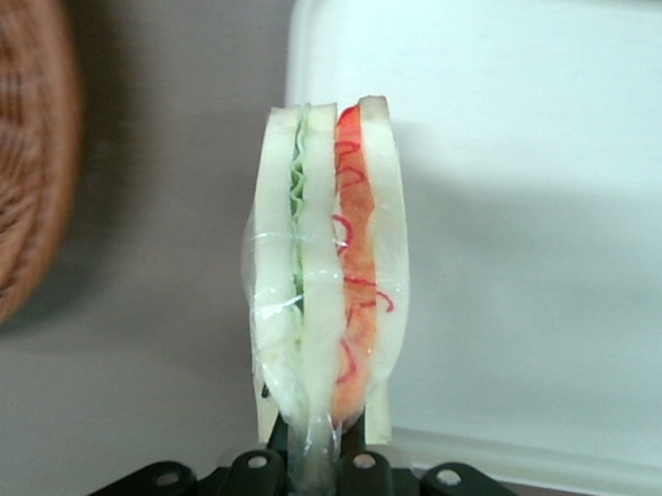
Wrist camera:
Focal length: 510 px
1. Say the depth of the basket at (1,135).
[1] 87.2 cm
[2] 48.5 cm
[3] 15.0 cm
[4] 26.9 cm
4
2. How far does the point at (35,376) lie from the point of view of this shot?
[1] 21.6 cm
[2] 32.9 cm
2
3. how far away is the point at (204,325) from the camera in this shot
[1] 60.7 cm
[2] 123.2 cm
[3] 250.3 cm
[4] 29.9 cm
4
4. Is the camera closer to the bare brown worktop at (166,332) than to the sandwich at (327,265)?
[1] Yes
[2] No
2
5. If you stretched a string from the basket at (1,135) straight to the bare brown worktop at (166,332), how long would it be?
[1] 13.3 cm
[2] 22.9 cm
1
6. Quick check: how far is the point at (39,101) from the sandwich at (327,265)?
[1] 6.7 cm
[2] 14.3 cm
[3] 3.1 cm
2
